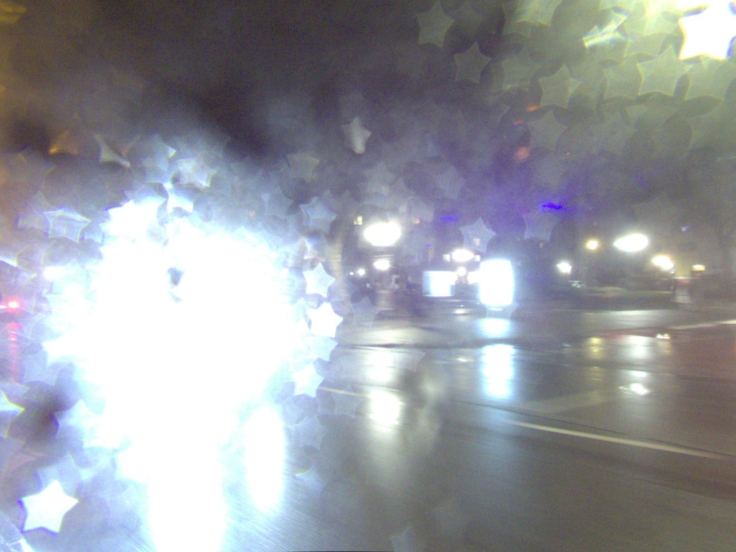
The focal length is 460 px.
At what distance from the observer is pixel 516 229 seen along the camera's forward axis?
230ft

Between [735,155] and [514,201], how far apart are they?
23.5 metres

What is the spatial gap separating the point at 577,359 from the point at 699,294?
17337mm

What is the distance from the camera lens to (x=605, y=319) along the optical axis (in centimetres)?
1877

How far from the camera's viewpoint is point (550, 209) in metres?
55.7

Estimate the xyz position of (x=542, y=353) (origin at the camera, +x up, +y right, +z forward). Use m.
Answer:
(-1.74, 3.98, 10.75)

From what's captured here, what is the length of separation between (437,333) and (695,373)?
25.1ft

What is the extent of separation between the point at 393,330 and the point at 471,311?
30.2 ft

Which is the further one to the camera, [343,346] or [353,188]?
[353,188]

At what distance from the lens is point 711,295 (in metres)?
27.9

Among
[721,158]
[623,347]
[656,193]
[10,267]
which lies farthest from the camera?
[10,267]

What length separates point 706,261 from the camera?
212 ft

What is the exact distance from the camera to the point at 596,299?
24615 mm

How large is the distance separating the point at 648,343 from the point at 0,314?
95.8 feet

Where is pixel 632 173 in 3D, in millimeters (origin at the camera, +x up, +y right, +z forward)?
(10367, 27463, 49418)

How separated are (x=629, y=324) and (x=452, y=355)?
32.1 ft

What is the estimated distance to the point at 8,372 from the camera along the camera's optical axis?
8.40 metres

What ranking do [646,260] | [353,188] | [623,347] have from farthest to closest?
[646,260] → [353,188] → [623,347]

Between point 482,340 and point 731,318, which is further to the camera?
point 731,318

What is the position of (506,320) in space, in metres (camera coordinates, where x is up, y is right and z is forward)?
(-1.74, 5.48, 18.61)

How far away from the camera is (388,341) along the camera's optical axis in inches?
512

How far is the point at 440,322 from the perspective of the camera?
1822 cm

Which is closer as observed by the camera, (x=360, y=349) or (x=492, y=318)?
(x=360, y=349)
